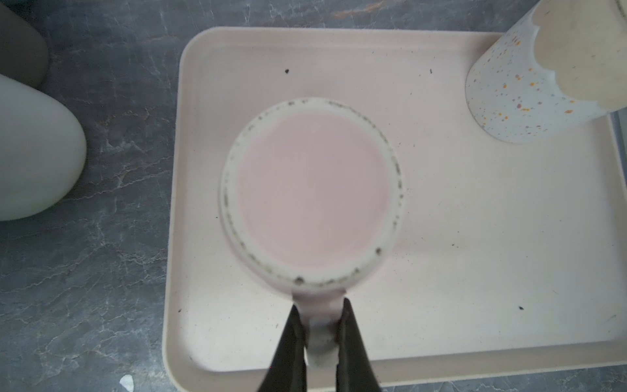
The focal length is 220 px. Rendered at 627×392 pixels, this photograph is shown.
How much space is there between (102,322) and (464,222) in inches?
11.68

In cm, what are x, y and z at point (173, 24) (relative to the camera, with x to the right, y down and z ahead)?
(-13.6, -14.1, 20.4)

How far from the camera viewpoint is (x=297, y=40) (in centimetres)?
20.1

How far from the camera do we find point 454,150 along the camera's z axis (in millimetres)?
200

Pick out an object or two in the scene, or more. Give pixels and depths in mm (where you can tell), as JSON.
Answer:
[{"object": "speckled white mug", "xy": [515, 101], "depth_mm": 168}, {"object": "beige tray", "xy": [475, 237], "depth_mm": 189}, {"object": "pale pink mug", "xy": [312, 193]}]

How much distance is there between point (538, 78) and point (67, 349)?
0.38 meters

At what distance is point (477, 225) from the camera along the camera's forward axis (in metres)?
0.19

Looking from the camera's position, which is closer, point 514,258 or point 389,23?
point 514,258

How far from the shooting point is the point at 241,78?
196 mm

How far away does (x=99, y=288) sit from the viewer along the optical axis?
0.555 ft

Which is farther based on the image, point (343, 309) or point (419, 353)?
point (419, 353)

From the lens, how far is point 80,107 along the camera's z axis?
0.617 feet

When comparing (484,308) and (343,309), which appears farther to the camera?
(484,308)

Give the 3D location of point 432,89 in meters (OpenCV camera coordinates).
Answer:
(0.104, -0.087, 0.207)

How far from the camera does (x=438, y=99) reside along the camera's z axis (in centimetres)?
20.6

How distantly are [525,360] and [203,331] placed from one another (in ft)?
0.82

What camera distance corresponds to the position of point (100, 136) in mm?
186

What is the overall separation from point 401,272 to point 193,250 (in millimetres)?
168
